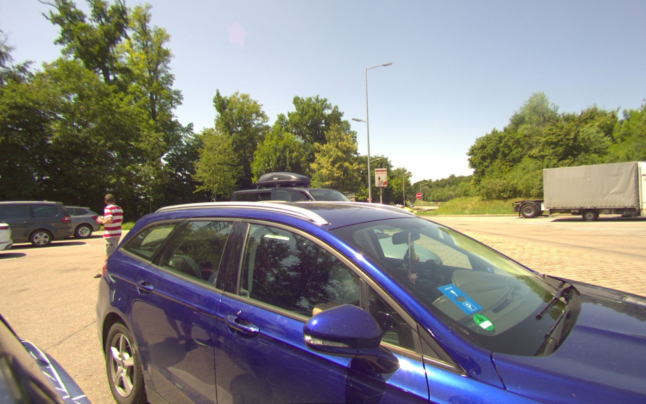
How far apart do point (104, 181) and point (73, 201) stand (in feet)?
13.7

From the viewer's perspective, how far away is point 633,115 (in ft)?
121

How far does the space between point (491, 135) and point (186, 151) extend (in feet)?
135

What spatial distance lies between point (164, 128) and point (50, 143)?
1189 centimetres

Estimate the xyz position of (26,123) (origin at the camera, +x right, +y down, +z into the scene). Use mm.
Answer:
(-19640, -5084, 22615)

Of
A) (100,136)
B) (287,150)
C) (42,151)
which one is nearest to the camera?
(42,151)

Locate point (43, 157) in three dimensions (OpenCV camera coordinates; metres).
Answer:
(-19.90, -3.07, 24.36)

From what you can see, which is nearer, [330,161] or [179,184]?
[330,161]

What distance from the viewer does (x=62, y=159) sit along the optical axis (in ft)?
79.3

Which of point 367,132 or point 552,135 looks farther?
point 552,135

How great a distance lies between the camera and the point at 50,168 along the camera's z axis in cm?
2463

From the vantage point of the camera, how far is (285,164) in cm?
3477

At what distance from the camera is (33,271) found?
26.2 ft

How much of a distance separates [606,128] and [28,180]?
54.6 meters

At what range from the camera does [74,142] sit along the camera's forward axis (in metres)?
23.4

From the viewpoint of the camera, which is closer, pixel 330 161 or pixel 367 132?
pixel 330 161

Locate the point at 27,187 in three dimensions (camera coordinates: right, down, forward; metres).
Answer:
(-18.46, -0.86, 21.30)

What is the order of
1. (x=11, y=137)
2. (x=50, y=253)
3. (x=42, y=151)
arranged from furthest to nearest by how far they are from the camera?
(x=42, y=151) > (x=11, y=137) > (x=50, y=253)

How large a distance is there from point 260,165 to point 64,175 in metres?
16.6

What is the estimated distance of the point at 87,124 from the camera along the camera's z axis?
82.4 ft

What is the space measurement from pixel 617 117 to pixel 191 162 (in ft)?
162

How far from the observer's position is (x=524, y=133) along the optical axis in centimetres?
4271

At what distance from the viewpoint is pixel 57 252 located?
37.9 feet
